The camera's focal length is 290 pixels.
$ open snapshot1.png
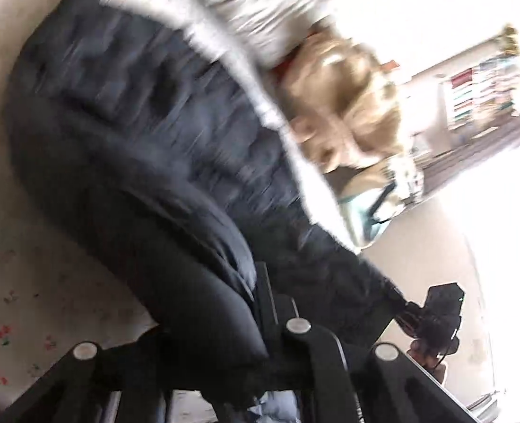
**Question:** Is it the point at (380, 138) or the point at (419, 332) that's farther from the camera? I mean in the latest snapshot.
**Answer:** the point at (380, 138)

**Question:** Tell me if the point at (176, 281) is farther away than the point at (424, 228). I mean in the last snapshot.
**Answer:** no

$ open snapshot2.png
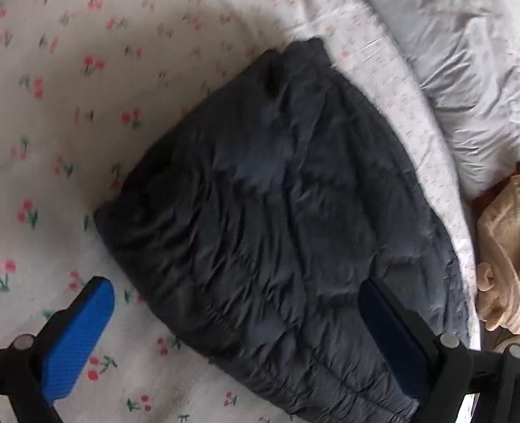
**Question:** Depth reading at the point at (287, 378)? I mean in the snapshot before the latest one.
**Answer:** about 6.9 cm

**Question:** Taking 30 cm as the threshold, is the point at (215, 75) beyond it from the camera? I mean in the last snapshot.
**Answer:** no

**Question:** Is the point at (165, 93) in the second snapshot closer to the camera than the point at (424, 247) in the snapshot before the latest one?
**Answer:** yes

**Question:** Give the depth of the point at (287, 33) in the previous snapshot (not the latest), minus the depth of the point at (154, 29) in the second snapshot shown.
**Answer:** 67.3 cm

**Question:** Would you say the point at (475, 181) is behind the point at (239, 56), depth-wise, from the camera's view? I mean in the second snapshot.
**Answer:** yes

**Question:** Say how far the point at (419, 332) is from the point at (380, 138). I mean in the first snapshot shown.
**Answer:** about 79.9 cm

